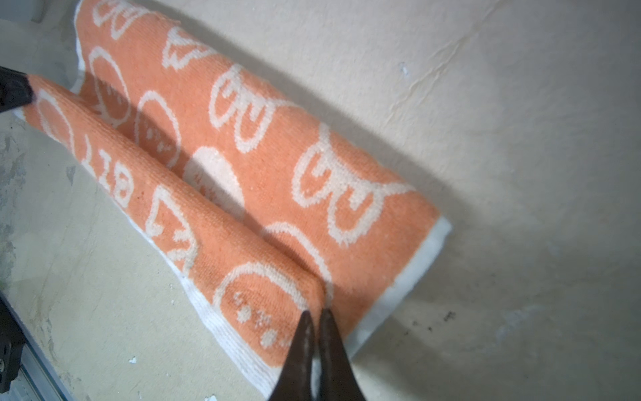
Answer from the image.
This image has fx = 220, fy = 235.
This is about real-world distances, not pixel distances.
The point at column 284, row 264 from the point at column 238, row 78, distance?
8.4 centimeters
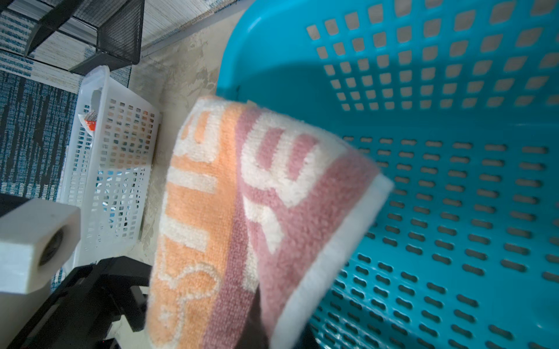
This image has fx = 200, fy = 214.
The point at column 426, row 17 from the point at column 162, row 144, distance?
43.8 centimeters
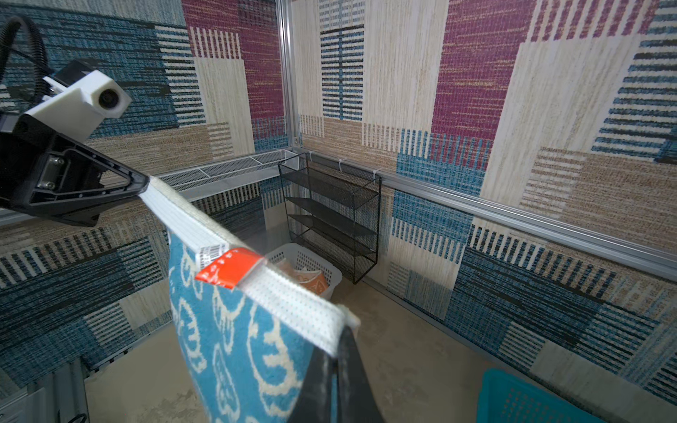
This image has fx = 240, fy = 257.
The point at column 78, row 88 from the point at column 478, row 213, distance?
63.6 centimeters
